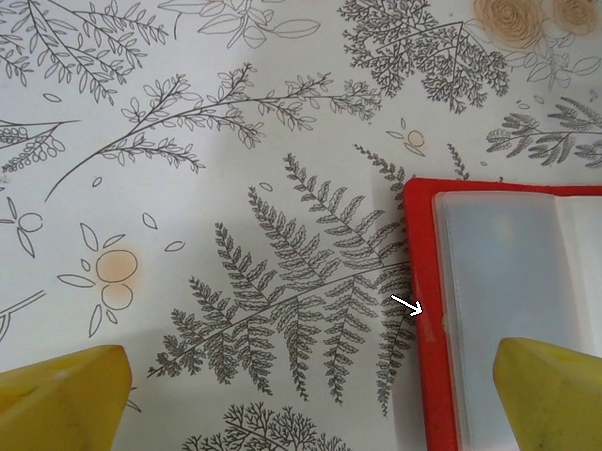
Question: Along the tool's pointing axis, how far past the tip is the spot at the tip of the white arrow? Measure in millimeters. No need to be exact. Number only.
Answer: 35

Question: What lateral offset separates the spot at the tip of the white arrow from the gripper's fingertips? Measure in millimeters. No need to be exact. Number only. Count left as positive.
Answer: -40

